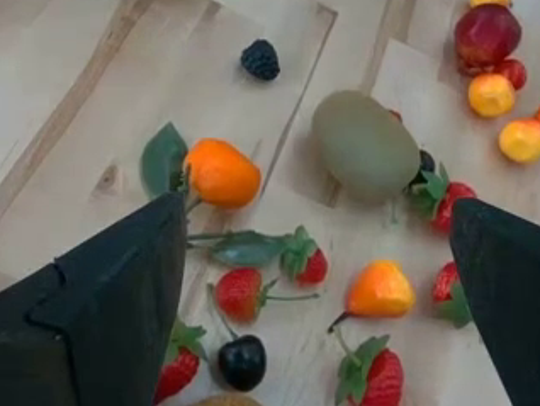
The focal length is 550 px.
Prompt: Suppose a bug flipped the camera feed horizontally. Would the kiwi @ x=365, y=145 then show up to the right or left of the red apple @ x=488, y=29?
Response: Right

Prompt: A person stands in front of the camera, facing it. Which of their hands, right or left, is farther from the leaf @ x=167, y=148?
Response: Left

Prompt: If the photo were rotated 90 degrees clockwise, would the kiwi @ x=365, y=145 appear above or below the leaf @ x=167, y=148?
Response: Below

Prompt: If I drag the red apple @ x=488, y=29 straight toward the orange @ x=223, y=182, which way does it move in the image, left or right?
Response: Left

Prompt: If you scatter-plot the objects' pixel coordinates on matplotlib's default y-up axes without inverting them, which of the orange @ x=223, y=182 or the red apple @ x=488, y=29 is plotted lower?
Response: The red apple

